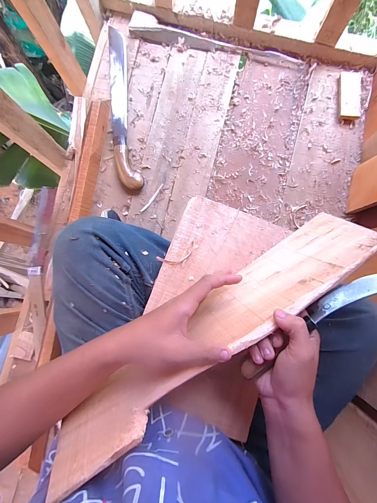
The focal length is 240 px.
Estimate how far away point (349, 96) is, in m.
0.590
